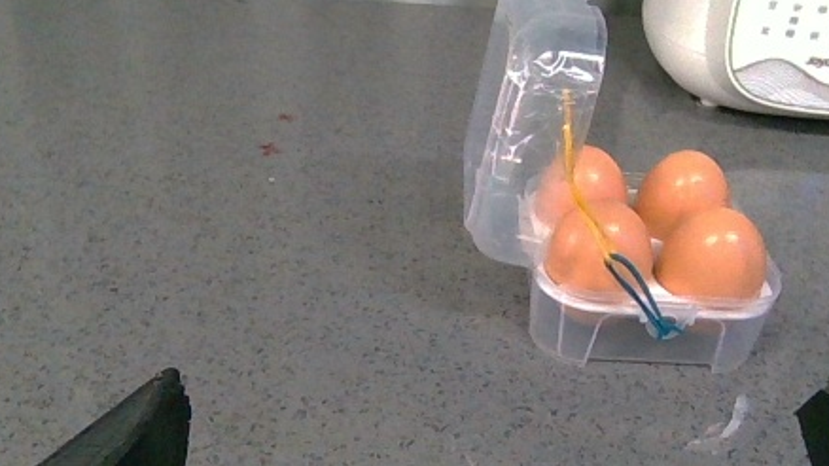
Prompt: Is the box at 597,336 positioned less than 50 cm from the arm's fingertips?
Response: Yes

